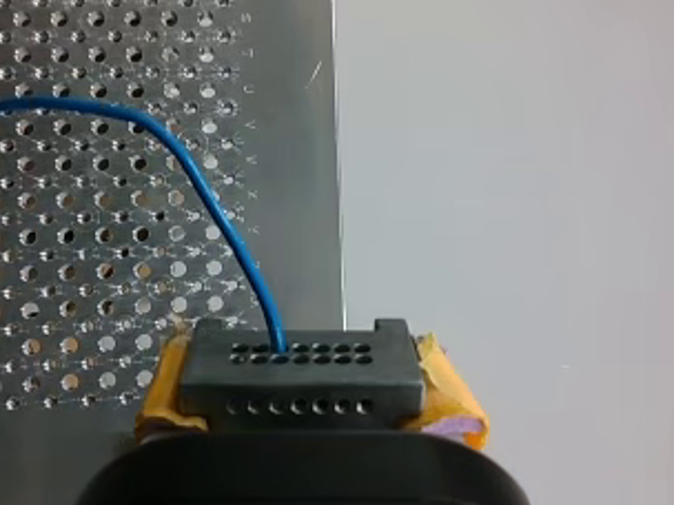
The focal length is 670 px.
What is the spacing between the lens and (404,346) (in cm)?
12.2

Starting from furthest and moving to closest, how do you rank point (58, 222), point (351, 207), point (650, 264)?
point (650, 264) → point (351, 207) → point (58, 222)

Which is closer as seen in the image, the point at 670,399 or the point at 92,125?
the point at 92,125

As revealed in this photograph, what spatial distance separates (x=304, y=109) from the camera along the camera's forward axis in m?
0.382

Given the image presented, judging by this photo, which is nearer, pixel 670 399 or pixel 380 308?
pixel 380 308

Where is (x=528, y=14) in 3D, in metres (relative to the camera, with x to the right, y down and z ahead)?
(0.113, -0.141, 0.410)

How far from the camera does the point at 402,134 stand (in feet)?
1.295

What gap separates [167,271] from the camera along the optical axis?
36.5 cm

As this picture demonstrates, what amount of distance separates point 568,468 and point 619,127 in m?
0.207

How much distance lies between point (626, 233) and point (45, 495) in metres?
0.365

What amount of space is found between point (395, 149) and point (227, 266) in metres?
0.120

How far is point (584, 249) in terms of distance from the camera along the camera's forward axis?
41.0 cm

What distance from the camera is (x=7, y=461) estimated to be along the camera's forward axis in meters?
0.347

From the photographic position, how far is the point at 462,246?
39.9 cm

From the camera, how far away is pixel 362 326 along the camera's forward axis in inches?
15.39

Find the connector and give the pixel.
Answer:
(300, 373)

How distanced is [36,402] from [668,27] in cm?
42.7

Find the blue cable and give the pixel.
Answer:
(207, 196)

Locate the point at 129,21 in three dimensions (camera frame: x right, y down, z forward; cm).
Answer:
(-11.6, -12.9, 37.0)
